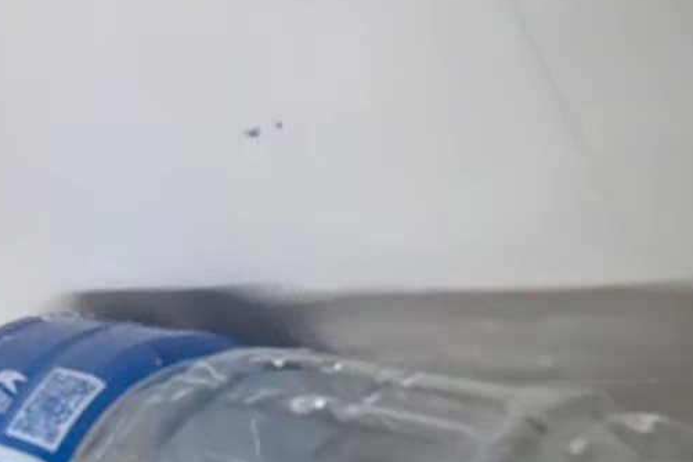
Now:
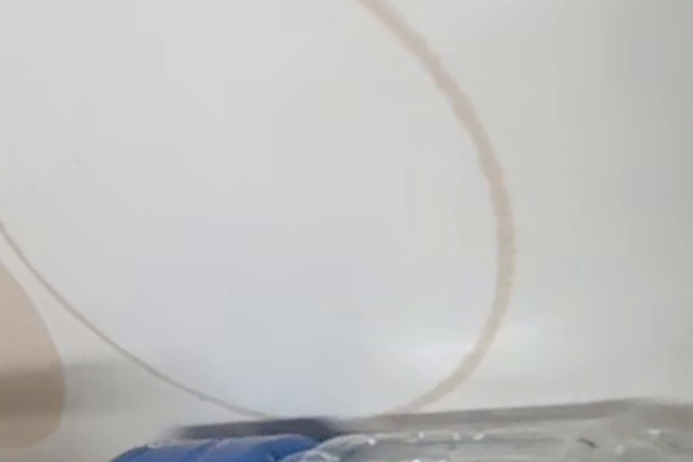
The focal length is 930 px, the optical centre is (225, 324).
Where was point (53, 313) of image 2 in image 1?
out of view
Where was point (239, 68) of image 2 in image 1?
out of view
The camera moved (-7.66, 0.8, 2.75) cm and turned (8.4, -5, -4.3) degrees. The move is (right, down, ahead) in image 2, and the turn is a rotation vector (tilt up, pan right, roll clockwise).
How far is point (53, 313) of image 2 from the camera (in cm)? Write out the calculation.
In image 1: out of view, so can't triangulate
Depth ≈ 20.4 cm
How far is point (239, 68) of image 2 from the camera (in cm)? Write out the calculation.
In image 1: out of view, so can't triangulate
Depth ≈ 13.5 cm
